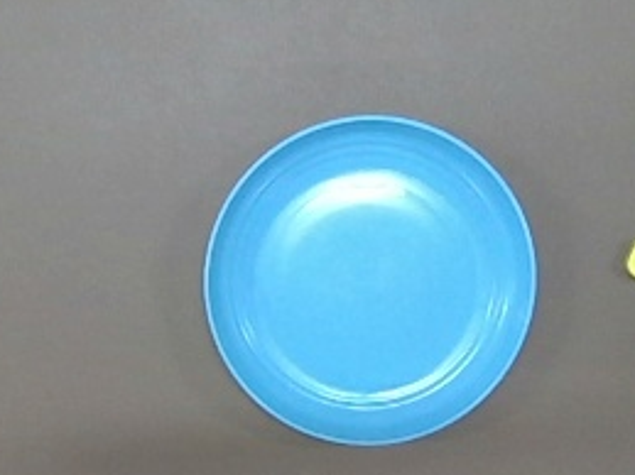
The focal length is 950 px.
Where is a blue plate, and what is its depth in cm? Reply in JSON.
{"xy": [371, 260], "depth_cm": 58.1}
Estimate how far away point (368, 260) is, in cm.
58.1
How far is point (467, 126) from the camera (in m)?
0.573
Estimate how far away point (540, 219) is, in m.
0.580
